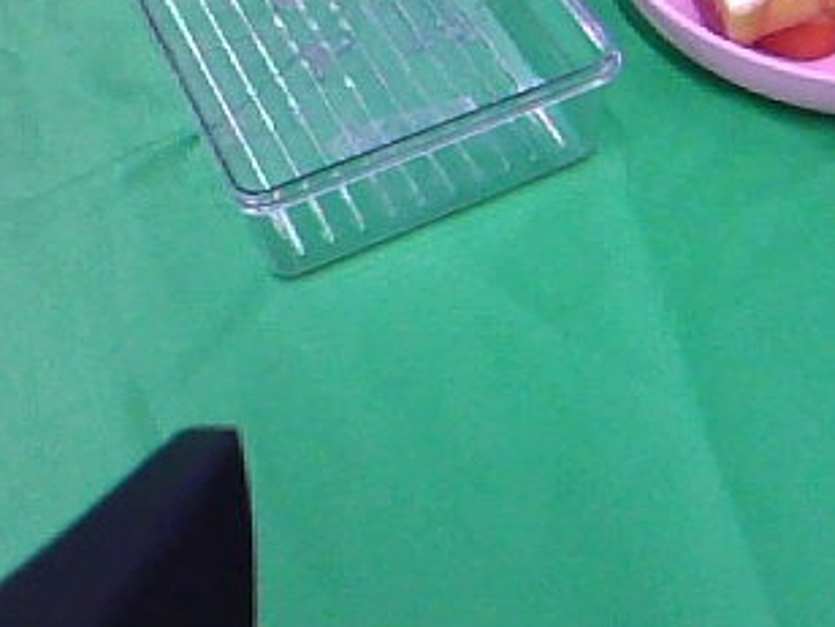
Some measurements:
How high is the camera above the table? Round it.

approx. 36cm

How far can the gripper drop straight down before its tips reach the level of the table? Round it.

approx. 25cm

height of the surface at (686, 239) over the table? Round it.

approx. 0cm

